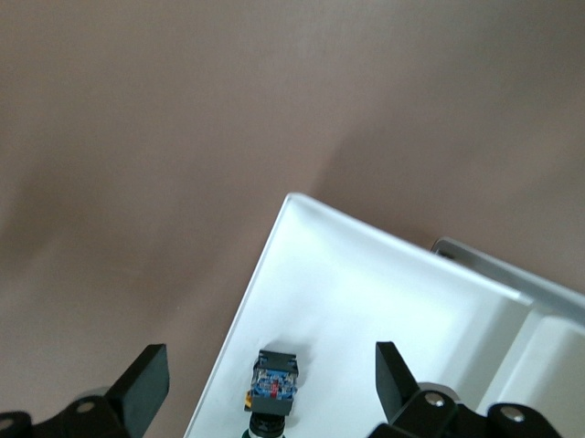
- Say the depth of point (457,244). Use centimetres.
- 35.2 cm
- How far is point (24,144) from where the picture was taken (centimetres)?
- 34.0 cm
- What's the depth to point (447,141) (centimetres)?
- 35.2 cm
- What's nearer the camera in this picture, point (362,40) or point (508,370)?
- point (508,370)
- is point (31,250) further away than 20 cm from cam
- yep
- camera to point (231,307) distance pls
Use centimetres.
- 37.7 cm
